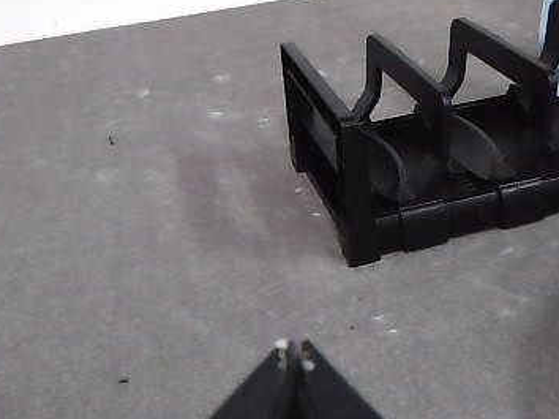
Looking at this photo, would you say the spot at pixel (425, 380) is nearer to the camera than the spot at pixel (255, 247)? Yep.
From where this photo was taken, how far away is the spot at pixel (547, 11)? Use centimetres. No need to be exact. Don't use digits. Forty-six centimetres.
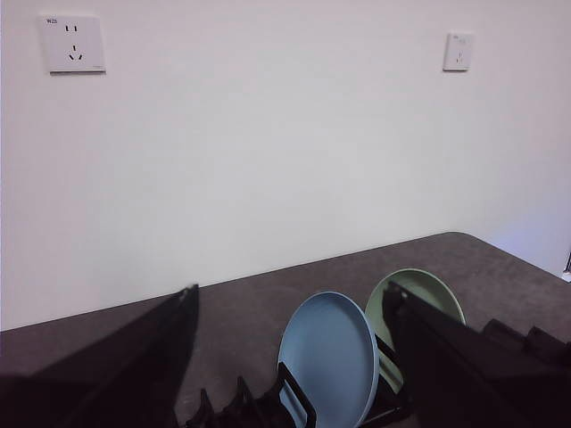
Looking at this photo, would you say the spot at pixel (542, 61) is nearer to the camera than the spot at pixel (532, 308)? Nope.
From where this photo was taken, how far away is the spot at pixel (124, 278)? Use centimetres. No need to be exact. Don't use digits. Eighty-five centimetres.
